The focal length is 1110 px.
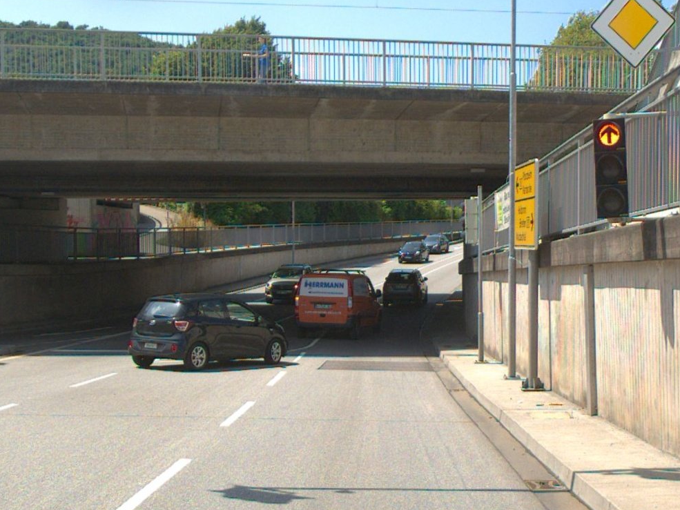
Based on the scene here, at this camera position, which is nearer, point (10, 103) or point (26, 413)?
point (26, 413)

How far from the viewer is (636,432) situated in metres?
11.6

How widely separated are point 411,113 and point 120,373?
12.8 meters

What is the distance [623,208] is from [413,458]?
3.08 m

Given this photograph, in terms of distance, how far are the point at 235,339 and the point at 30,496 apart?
14.7m

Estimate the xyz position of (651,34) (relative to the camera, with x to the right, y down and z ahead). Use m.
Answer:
(2.93, -1.98, 10.43)

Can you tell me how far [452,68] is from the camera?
29751 mm

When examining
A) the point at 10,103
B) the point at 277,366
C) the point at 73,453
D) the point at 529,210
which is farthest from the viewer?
the point at 10,103

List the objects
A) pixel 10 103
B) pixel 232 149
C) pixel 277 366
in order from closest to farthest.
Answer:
pixel 277 366 < pixel 10 103 < pixel 232 149

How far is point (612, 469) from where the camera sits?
924 centimetres

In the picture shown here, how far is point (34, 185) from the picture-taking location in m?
41.1

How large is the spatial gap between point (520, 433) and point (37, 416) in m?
6.17

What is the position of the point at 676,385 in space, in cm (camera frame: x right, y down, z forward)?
(308, 113, 1002)

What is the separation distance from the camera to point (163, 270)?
53.3 meters

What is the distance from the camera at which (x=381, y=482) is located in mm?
9449

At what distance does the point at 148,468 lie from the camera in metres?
10.1

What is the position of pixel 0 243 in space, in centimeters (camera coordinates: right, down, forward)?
(-1116, -35, 3731)

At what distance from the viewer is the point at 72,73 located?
104 feet

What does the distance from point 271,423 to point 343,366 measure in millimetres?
10166

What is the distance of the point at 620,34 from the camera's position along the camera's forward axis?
10.5 metres

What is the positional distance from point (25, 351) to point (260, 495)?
20.1 metres

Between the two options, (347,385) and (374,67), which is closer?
(347,385)

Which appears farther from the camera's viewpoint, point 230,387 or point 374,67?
point 374,67
